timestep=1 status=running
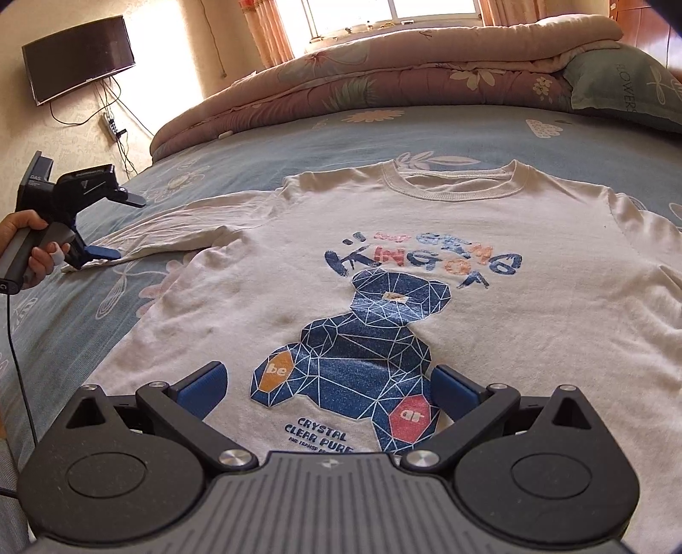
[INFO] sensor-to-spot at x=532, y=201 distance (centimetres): 24.6
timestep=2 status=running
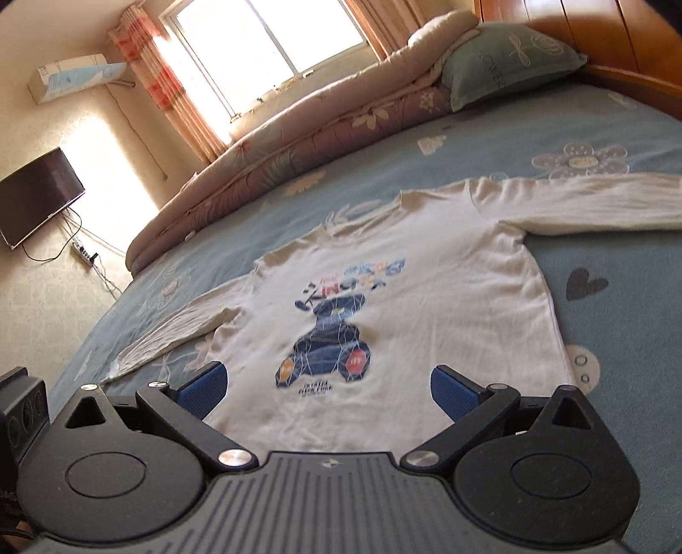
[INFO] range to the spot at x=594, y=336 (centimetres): 17.1
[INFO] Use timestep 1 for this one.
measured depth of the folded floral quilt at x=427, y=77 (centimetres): 66.6
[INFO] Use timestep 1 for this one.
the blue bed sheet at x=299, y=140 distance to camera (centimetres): 60.5
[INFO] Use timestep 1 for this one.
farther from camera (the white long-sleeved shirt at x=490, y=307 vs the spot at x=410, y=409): white long-sleeved shirt at x=490, y=307
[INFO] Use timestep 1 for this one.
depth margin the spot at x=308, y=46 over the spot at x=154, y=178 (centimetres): 122.9
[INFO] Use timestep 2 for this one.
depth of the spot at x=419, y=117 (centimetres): 80.3
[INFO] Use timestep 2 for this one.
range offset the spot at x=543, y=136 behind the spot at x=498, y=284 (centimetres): 16.3
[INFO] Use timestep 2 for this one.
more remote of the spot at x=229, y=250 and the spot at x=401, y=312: spot at x=229, y=250
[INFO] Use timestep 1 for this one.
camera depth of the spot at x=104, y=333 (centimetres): 25.9
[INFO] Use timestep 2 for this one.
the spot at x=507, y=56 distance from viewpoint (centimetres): 54.4
